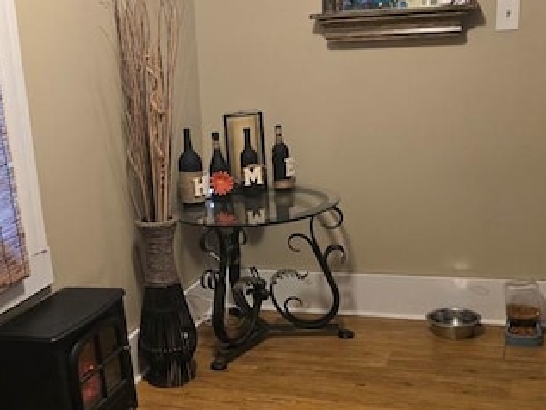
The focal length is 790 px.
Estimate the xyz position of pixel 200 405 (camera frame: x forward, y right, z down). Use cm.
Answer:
(283, -26, 73)

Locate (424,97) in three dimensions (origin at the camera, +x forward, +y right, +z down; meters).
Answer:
(3.38, 0.62, -0.45)

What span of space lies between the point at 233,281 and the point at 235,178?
46cm

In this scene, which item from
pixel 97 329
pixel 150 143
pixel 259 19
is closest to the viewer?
pixel 97 329

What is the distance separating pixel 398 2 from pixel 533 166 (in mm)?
857

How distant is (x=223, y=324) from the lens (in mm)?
3238

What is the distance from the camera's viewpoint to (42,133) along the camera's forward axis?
96.2 inches

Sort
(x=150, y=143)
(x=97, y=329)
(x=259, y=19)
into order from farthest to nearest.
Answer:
(x=259, y=19) → (x=150, y=143) → (x=97, y=329)

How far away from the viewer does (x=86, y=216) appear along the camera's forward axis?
8.87 feet

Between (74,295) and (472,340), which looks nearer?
(74,295)

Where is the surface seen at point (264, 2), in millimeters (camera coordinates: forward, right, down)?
(3480, -43, -887)

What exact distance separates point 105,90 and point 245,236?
1.16m

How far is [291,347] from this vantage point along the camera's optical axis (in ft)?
10.9

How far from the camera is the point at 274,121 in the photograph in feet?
11.8

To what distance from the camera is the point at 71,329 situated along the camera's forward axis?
217 centimetres

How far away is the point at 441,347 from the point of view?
3.28 metres

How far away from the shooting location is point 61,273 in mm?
2554

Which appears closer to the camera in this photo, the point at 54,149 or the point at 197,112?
the point at 54,149

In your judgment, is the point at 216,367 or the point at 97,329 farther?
the point at 216,367

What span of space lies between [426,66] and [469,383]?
1.29m

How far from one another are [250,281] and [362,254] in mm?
533

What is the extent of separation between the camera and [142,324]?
300 centimetres

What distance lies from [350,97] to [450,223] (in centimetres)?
69
